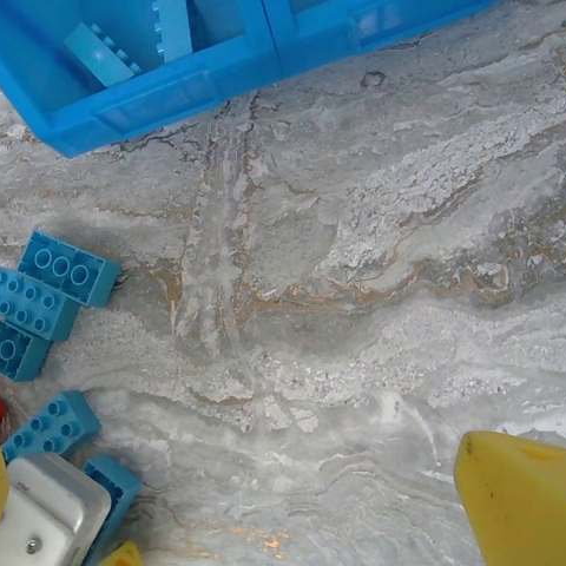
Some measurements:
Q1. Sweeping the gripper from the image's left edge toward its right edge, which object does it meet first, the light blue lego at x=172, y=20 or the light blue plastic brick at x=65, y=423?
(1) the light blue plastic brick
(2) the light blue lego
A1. (1)

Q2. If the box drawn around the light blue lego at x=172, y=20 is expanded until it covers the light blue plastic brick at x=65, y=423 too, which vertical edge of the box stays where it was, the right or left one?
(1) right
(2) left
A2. (1)

